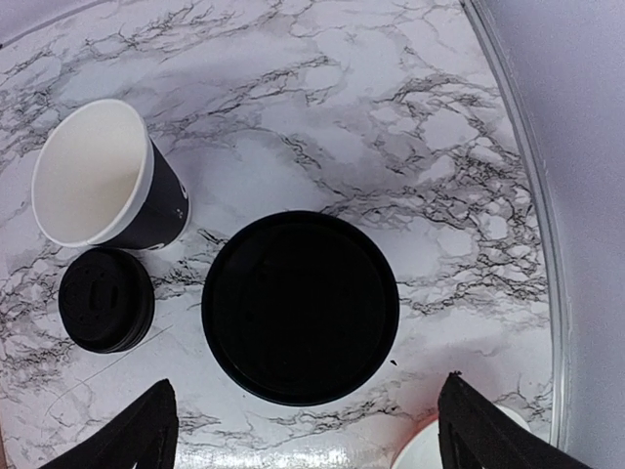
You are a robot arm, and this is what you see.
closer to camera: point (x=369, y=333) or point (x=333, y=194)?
point (x=369, y=333)
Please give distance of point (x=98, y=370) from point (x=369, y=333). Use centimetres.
24.8
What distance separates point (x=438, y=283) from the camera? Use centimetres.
25.4
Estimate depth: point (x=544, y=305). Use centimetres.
24.8
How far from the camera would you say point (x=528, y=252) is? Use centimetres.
25.7
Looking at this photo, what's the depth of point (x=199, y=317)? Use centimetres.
25.1
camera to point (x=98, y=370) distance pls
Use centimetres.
24.2
